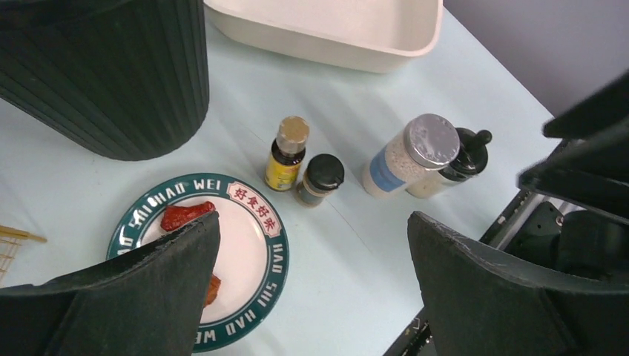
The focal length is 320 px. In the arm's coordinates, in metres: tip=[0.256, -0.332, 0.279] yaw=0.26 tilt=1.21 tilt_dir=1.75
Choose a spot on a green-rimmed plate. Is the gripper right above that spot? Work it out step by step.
Green-rimmed plate: at (276, 261)
Where the gripper would land: (274, 261)
Gap right in the picture ≈ 0.003 m
Gap up in the picture ≈ -0.001 m
Picture right, in the arm's axes = (cos(yaw), sin(yaw)) = (cos(0.26), sin(0.26)) = (0.966, 0.257)
Picture up, in the arm's axes = (-sin(yaw), cos(yaw)) = (-0.257, 0.966)
Move = gap right * picture right + gap up * picture up = 0.003 * (0.966, 0.257) + (-0.001) * (-0.257, 0.966) = (0.003, 0.000) m
New position = tip + move = (0.256, -0.332) + (0.003, 0.000) = (0.259, -0.332) m
Distance to move = sqrt(0.003^2 + 0.000^2) = 0.003 m
Lined up (within 0.02 m)? 0.003 < 0.02, so yes
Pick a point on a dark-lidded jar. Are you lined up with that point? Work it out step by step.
Dark-lidded jar: at (320, 178)
Where the gripper would land: (274, 261)
Gap right in the picture ≈ 0.039 m
Gap up in the picture ≈ 0.078 m
Picture right, in the arm's axes = (cos(yaw), sin(yaw)) = (cos(0.26), sin(0.26)) = (0.966, 0.257)
Picture up, in the arm's axes = (-sin(yaw), cos(yaw)) = (-0.257, 0.966)
Move = gap right * picture right + gap up * picture up = 0.039 * (0.966, 0.257) + 0.078 * (-0.257, 0.966) = (0.018, 0.085) m
New position = tip + move = (0.256, -0.332) + (0.018, 0.085) = (0.274, -0.247) m
Distance to move = sqrt(0.018^2 + 0.085^2) = 0.087 m
Lined up (within 0.02 m)? 0.087 >= 0.02, so no
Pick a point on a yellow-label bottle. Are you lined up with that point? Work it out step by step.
Yellow-label bottle: at (285, 159)
Where the gripper would land: (274, 261)
Gap right in the picture ≈ 0.001 m
Gap up in the picture ≈ 0.094 m
Picture right, in the arm's axes = (cos(yaw), sin(yaw)) = (cos(0.26), sin(0.26)) = (0.966, 0.257)
Picture up, in the arm's axes = (-sin(yaw), cos(yaw)) = (-0.257, 0.966)
Move = gap right * picture right + gap up * picture up = 0.001 * (0.966, 0.257) + 0.094 * (-0.257, 0.966) = (-0.023, 0.091) m
New position = tip + move = (0.256, -0.332) + (-0.023, 0.091) = (0.233, -0.241) m
Distance to move = sqrt((-0.023)^2 + 0.091^2) = 0.094 m
Lined up (within 0.02 m)? 0.094 >= 0.02, so no
